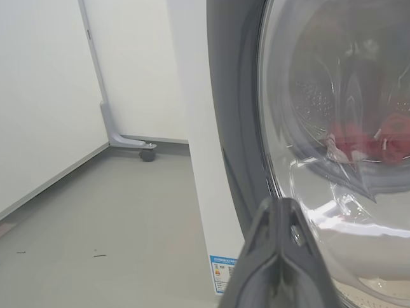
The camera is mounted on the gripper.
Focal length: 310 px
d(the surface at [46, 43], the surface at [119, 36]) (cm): 21
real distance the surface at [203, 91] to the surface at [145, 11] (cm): 72
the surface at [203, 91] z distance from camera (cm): 45
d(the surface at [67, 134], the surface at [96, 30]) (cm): 36
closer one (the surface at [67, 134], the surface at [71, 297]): surface at [71, 297]
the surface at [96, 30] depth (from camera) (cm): 115
